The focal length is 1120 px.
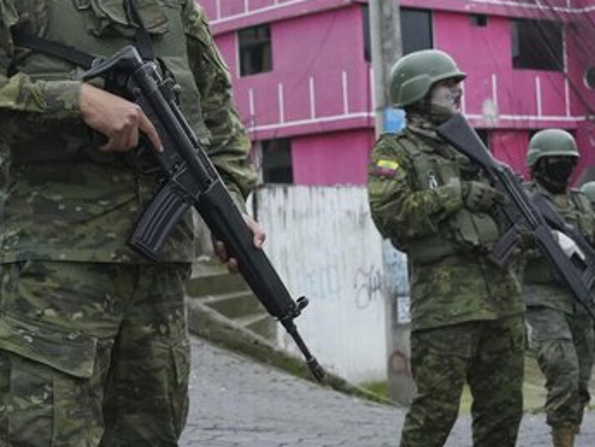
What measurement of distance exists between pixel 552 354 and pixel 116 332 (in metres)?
3.47

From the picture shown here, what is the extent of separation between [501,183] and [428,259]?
521 mm

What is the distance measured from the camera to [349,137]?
23.4 meters

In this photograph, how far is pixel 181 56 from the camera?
3.02m

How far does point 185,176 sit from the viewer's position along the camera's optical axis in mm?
2805

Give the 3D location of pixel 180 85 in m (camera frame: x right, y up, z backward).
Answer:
(-0.31, 0.37, -2.99)

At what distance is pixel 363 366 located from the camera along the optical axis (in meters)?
12.5

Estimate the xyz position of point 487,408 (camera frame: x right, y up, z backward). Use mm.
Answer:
(773, -751, -4543)

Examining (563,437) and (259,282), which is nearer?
(259,282)

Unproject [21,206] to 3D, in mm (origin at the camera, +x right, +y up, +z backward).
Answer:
(-648, 43, -2711)

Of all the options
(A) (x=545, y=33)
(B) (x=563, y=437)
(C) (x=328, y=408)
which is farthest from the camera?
(A) (x=545, y=33)

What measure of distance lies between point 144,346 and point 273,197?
8.96 meters

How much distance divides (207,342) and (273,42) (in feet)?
48.7

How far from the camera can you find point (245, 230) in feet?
9.71

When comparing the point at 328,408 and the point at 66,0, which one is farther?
the point at 328,408

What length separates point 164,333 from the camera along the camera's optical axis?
9.33ft

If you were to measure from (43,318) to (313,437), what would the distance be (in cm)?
488

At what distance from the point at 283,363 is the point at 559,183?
14.7ft

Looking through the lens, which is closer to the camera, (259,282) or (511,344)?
(259,282)

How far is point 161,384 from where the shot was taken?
282 centimetres

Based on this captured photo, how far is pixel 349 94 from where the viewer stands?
22732mm

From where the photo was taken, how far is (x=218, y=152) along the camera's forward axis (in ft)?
10.2

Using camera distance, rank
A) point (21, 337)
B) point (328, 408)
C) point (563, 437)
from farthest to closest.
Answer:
point (328, 408) → point (563, 437) → point (21, 337)
